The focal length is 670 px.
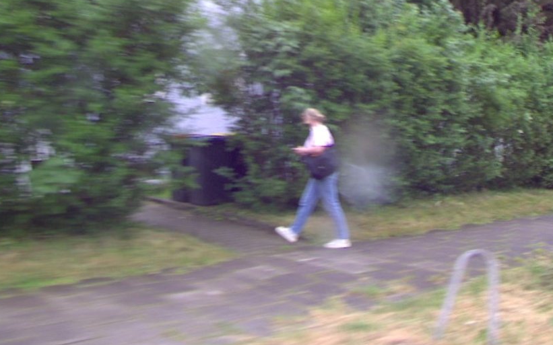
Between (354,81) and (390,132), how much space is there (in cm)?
142

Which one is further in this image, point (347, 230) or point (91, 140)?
point (347, 230)

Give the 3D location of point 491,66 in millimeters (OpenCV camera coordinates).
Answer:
(3909, -1866, 12062)

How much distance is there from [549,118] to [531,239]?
5.18 m

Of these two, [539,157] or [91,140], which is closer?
[91,140]

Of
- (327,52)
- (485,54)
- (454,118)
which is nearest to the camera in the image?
(327,52)

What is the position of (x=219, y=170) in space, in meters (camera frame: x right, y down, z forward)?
(-0.84, -0.03, 9.91)

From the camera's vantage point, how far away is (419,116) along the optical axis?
34.0ft

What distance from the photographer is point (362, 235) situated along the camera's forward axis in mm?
8468

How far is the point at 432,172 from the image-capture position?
11.3m

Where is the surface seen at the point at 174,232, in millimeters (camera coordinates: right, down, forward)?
(-1179, 658, 7773)

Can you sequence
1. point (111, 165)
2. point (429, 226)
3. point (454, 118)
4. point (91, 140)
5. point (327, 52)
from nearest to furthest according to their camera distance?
point (91, 140), point (111, 165), point (327, 52), point (429, 226), point (454, 118)

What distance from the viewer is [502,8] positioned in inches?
575

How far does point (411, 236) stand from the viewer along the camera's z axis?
8480mm

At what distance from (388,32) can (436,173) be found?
2.64m

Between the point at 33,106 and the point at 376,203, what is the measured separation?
566 cm

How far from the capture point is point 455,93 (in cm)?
1042

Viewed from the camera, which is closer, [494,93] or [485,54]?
[494,93]

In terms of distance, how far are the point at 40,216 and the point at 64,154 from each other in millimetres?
1395

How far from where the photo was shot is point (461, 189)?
1225cm

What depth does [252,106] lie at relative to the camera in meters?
10.3

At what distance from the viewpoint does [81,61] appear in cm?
658

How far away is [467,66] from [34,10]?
696 centimetres
